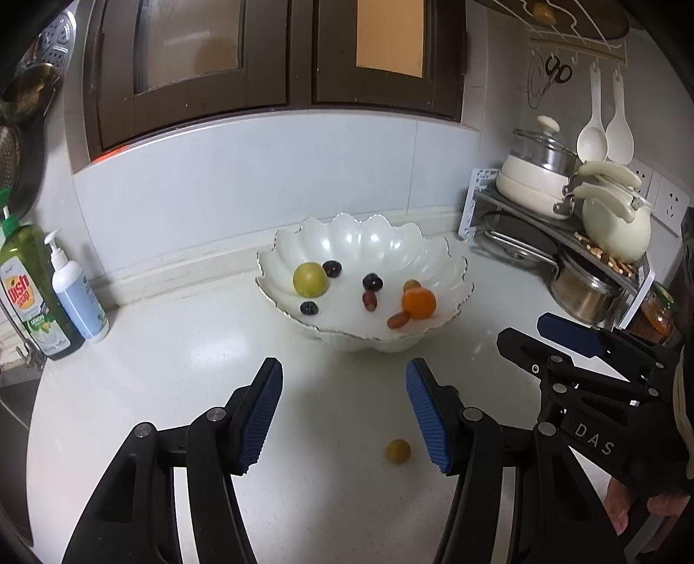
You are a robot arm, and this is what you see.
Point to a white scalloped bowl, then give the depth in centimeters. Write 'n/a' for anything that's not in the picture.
(451, 278), 35 cm

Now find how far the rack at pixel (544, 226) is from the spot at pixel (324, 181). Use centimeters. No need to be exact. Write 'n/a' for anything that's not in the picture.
39 cm

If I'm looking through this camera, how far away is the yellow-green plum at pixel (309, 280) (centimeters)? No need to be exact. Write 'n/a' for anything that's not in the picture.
35 cm

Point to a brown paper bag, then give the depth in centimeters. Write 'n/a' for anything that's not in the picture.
n/a

